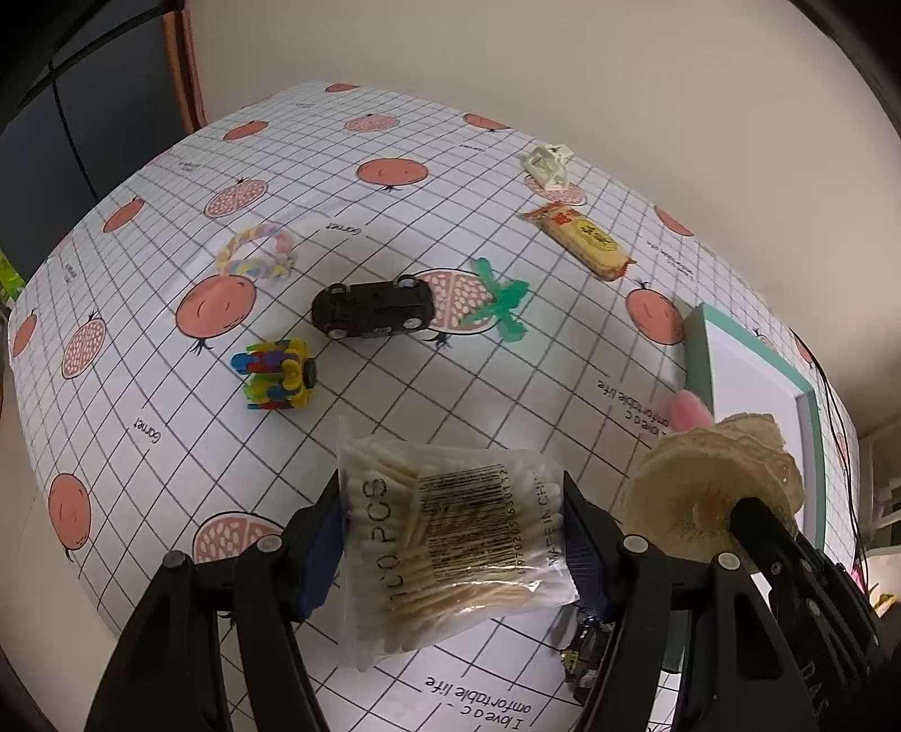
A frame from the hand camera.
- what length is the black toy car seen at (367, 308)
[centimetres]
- 7.3 centimetres
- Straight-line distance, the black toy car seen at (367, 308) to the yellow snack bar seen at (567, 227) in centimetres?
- 18.6 centimetres
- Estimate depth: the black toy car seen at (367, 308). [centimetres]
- 19.6 centimetres
